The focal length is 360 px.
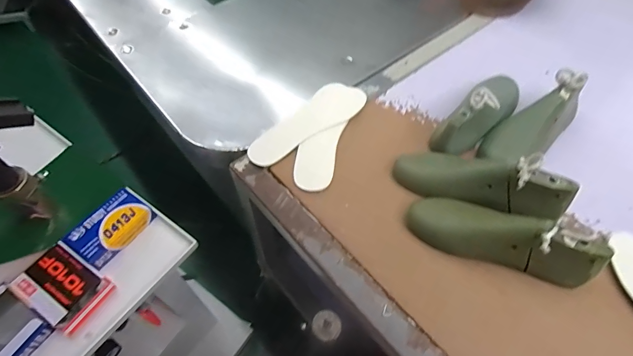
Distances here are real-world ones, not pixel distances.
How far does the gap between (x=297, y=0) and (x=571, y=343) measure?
2.652 feet

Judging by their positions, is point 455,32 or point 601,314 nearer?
point 601,314

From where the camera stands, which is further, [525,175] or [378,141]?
[378,141]

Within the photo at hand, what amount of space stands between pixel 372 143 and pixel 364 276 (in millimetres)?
223

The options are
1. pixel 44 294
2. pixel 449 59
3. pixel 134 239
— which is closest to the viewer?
pixel 44 294

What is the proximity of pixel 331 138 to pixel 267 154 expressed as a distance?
0.11 meters

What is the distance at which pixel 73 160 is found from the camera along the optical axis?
101.2 cm

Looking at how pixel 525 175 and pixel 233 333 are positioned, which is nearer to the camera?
pixel 525 175

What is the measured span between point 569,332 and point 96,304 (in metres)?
0.63

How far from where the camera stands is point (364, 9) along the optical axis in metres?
0.85

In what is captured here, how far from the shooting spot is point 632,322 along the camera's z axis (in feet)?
1.44

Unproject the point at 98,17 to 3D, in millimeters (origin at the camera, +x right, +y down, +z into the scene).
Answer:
(-708, -522, 1158)

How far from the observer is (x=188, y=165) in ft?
4.40

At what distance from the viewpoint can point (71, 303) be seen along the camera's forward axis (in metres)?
0.51

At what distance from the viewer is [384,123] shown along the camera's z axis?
2.002ft

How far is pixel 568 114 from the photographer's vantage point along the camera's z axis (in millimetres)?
589

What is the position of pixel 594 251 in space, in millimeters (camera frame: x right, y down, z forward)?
(326, 86, 417)

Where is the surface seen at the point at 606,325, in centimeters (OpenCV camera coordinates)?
(35.5, 18.0, 43.6)

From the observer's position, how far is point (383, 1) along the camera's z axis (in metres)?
0.87

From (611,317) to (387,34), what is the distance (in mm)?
669

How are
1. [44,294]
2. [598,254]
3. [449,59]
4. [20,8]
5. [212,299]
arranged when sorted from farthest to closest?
[20,8] → [212,299] → [449,59] → [44,294] → [598,254]

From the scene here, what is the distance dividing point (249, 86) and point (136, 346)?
65.3cm

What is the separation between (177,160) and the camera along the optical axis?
1.30 meters
